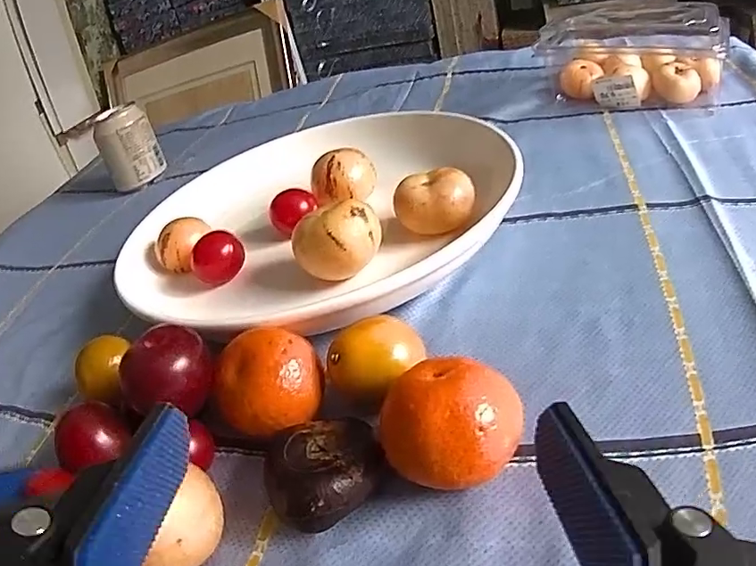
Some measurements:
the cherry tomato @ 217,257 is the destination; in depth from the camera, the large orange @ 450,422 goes farther
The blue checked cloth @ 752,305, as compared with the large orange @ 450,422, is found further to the right in the image.
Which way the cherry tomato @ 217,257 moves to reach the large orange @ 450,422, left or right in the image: right.
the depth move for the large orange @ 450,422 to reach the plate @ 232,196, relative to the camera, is farther
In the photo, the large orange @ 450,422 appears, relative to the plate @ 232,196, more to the right.
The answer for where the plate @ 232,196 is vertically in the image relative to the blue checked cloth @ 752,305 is up.
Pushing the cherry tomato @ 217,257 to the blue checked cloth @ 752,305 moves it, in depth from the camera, closer
